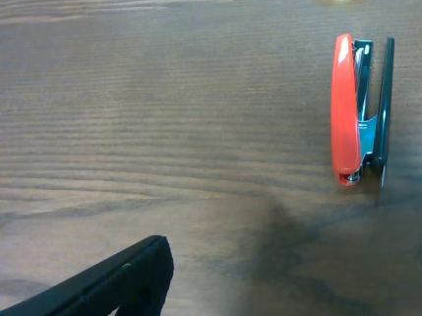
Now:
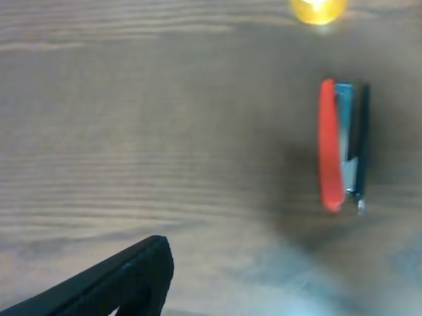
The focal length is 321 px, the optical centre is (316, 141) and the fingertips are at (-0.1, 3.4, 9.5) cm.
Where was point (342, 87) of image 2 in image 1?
[362, 42]
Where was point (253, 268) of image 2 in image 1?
[239, 256]
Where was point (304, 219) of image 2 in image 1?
[309, 196]
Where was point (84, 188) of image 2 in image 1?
[49, 157]
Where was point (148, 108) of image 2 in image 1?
[139, 74]
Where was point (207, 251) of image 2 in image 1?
[179, 233]
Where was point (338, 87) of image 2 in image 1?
[357, 42]
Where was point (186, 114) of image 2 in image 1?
[180, 79]
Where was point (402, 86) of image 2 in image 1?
out of view
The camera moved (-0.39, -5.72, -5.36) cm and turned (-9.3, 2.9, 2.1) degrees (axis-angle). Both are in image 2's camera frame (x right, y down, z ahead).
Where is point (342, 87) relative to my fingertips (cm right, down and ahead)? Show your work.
Same point in image 1: (362, 42)
Lens distortion: small
Without the rotation = (362, 42) rotated by (9.3, -2.9, -2.1) degrees = (343, -19)
Shift in y = -19 - 87 = -106 px
Pixels from centre = -19 - 141 = -160 px
Depth = (focal length * move down - pixels from centre * move ahead) / shift = (321 * (-5.72) - (-160) * (-5.36)) / (-106) = (-1836.12 - 857.6) / (-106) = -2693.72 / (-106) = 25.4 cm
Right of the camera = (x - centre x) * depth / focal length = (342 - 316) * 25.4 / 321 = 2.1 cm
Down from the camera = (y - centre y) * depth / focal length = (87 - 141) * 25.4 / 321 = -4.3 cm
From the fingertips = (right, down, depth) - fingertips = (2.1, -4.3, 25.4) - (-0.1, 3.4, 9.5) = (2.2, -7.7, 15.9) cm
Between the fingers? no
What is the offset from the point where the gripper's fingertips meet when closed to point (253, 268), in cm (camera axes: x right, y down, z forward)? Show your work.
Same point in image 1: (239, 256)
Lens distortion: small
Without the rotation = (239, 256) rotated by (9.3, -2.9, -2.1) degrees = (229, 204)
Shift in y = 204 - 268 = -64 px
Pixels from centre = 204 - 141 = 63 px
Depth = (focal length * move down - pixels from centre * move ahead) / shift = (321 * (-5.72) - 63 * (-5.36)) / (-64) = (-1836.12 - (-337.68)) / (-64) = -1498.44 / (-64) = 23.4 cm
Right of the camera = (x - centre x) * depth / focal length = (253 - 316) * 23.4 / 321 = -4.6 cm
Down from the camera = (y - centre y) * depth / focal length = (268 - 141) * 23.4 / 321 = 9.3 cm
From the fingertips = (right, down, depth) - fingertips = (-4.6, 9.3, 23.4) - (-0.1, 3.4, 9.5) = (-4.5, 5.9, 13.9) cm
Between the fingers? no
